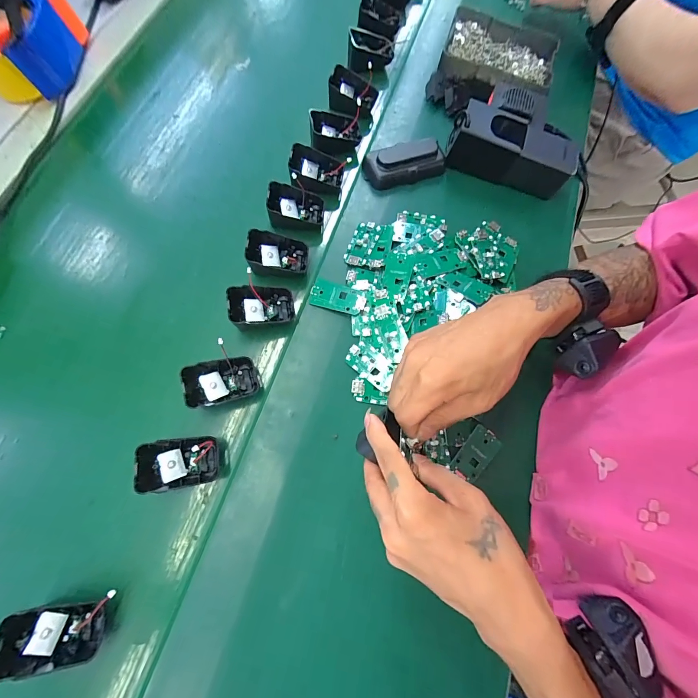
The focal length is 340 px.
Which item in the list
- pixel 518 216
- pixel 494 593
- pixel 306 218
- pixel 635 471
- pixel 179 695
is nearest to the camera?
pixel 494 593

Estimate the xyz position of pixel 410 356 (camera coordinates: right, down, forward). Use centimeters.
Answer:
(4.9, 0.6, 27.1)

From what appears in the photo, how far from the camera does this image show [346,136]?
470mm

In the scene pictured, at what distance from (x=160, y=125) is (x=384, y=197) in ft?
1.08

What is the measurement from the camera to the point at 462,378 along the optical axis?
9.61 inches

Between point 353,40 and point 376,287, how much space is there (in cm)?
39.3

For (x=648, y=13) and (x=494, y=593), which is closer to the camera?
(x=494, y=593)

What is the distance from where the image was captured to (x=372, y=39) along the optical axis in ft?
1.65

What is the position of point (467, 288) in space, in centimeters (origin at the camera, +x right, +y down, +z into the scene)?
(13.1, -6.7, 37.7)

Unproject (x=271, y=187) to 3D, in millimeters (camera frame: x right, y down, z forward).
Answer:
(-92, -191, 401)

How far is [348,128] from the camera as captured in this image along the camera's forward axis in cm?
46.4

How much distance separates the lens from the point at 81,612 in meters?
0.29

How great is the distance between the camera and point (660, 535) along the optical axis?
201 mm

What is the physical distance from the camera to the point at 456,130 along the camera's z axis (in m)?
0.46

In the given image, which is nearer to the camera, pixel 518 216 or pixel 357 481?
pixel 357 481

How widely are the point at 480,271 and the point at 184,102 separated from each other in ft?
1.58

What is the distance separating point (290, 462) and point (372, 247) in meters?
0.26

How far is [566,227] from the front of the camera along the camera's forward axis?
48.2 cm

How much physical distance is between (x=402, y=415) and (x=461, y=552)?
97 mm

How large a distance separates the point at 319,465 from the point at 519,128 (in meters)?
0.47

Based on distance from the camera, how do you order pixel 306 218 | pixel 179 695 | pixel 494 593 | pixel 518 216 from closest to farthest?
pixel 494 593 < pixel 179 695 < pixel 306 218 < pixel 518 216

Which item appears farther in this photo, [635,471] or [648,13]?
[648,13]

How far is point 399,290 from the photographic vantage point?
1.265ft
